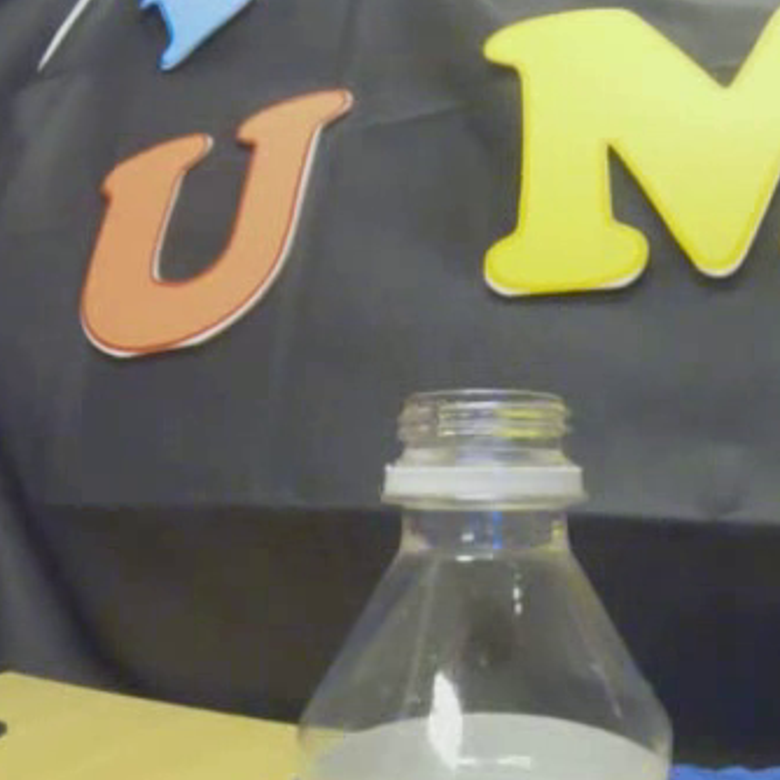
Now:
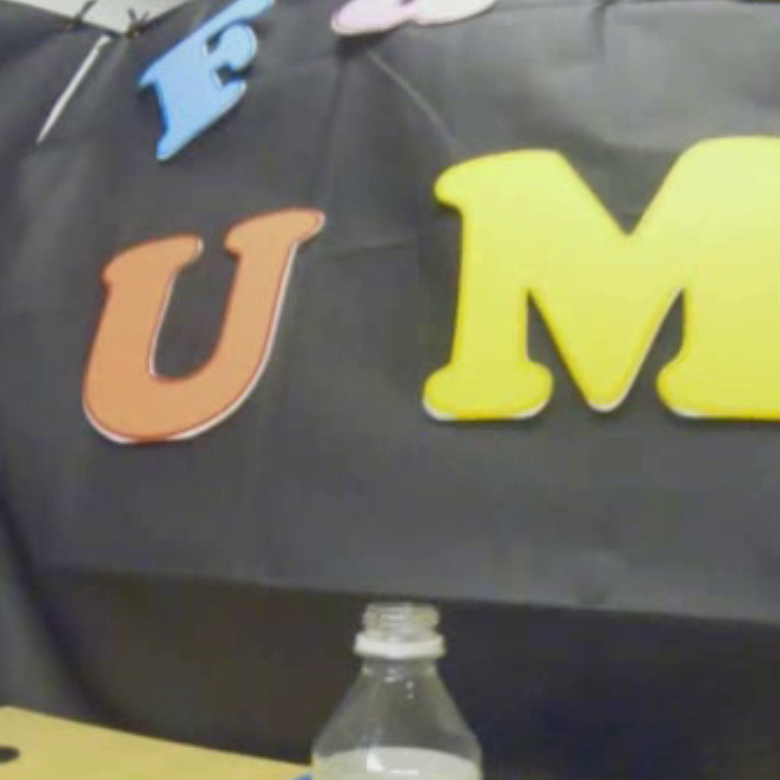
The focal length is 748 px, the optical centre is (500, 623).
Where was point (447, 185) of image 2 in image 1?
[498, 45]
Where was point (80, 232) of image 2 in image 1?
[78, 152]
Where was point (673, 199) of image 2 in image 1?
[775, 50]
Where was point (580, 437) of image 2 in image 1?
[687, 312]
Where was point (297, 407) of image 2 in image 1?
[328, 297]
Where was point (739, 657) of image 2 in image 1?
out of view
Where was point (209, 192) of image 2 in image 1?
[218, 92]
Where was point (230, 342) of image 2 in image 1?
[245, 234]
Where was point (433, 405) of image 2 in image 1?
[497, 280]
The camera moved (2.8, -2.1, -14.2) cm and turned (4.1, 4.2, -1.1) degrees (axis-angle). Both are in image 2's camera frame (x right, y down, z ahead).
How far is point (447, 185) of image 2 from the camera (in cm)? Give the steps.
Same point in image 1: (498, 45)
Lens distortion: too large to triangulate
Estimated depth ≈ 64.0 cm
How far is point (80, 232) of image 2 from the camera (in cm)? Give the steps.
Same point in image 1: (78, 152)
Lens distortion: too large to triangulate
Estimated depth ≈ 82.4 cm
